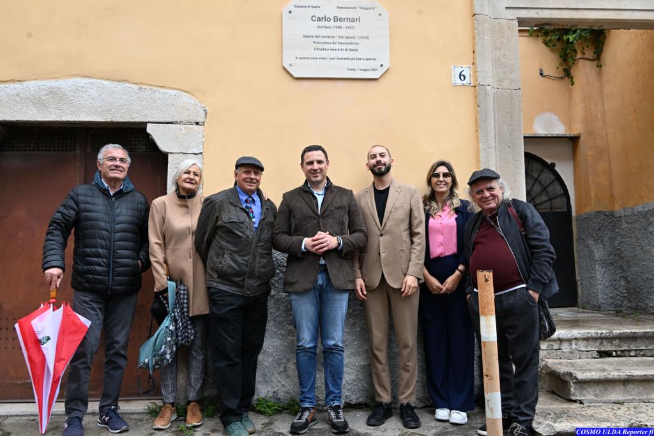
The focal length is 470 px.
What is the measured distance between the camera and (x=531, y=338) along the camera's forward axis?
310cm

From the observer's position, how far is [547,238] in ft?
10.3

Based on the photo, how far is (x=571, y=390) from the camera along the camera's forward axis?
12.1 feet

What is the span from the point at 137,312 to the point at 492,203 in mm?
3031

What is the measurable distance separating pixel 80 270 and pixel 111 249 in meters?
0.25

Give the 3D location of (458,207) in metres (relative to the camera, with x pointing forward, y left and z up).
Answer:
(3.70, -1.02, 0.08)

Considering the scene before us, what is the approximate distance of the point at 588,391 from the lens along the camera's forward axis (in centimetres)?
371

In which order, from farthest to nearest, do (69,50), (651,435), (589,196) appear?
(589,196), (69,50), (651,435)

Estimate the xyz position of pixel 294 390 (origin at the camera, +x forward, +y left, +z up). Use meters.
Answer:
(3.85, 0.26, -1.40)

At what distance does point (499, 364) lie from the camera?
329 centimetres

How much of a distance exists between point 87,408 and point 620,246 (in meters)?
6.26

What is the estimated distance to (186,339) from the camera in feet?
11.3

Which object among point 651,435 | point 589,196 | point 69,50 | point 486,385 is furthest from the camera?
point 589,196

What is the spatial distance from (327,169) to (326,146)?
21cm

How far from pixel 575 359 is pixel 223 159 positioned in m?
3.57

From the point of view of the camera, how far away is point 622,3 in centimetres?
441

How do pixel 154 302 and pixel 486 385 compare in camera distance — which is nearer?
pixel 486 385

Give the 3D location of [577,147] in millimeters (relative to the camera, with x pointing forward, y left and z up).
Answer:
(6852, -3619, 1017)

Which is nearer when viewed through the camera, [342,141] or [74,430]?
[74,430]

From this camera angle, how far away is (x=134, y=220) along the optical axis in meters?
3.51

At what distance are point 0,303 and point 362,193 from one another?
10.5 feet

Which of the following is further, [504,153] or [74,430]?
[504,153]

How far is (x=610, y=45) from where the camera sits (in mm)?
6320
